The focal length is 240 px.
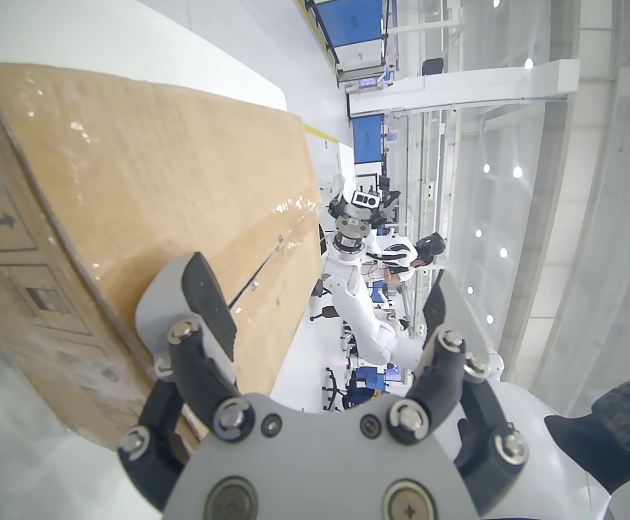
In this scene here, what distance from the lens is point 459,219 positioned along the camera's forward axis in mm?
5766

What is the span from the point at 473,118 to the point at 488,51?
125.2 cm

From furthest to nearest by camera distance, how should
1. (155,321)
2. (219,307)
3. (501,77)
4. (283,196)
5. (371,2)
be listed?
(501,77), (371,2), (283,196), (219,307), (155,321)

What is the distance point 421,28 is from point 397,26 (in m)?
0.464

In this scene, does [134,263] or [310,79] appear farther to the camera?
[310,79]

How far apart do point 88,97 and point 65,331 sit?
93mm

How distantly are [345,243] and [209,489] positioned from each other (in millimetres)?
467

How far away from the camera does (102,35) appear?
0.663ft

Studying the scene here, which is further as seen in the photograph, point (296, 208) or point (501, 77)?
point (501, 77)

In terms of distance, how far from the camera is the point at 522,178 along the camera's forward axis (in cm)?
430.0

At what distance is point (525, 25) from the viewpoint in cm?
326.9

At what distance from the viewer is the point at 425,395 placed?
0.067m

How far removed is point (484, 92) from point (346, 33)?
2.600 metres

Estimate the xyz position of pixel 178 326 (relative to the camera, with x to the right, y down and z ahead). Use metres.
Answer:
(-0.049, 0.023, 0.080)

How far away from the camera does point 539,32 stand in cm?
309.5

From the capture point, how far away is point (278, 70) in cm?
218.0

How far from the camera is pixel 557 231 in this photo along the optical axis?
3.849 m

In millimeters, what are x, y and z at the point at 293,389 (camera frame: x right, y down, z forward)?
(-337, 1537, 2741)

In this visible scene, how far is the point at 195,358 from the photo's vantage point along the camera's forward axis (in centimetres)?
7.4

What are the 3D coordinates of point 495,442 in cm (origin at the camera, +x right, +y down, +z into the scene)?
(4.8, 5.1, 6.0)

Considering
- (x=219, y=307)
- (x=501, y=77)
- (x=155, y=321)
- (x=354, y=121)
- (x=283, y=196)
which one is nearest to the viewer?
(x=155, y=321)

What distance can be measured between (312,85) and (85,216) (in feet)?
12.871
